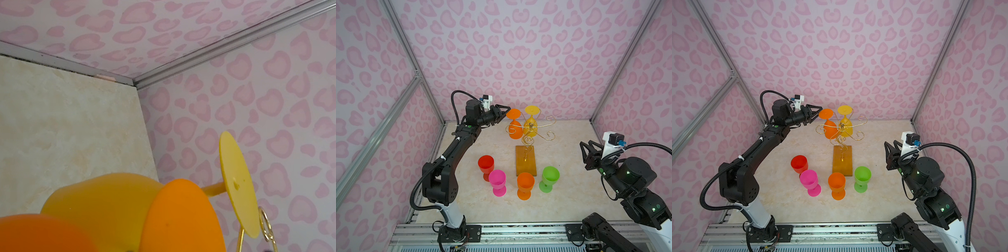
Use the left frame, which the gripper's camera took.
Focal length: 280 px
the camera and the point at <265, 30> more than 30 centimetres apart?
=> yes
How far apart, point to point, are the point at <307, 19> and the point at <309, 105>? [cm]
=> 21.3
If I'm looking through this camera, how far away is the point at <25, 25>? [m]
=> 0.475
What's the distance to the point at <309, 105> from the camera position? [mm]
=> 694
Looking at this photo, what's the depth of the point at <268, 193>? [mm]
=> 744
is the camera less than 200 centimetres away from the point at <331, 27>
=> yes
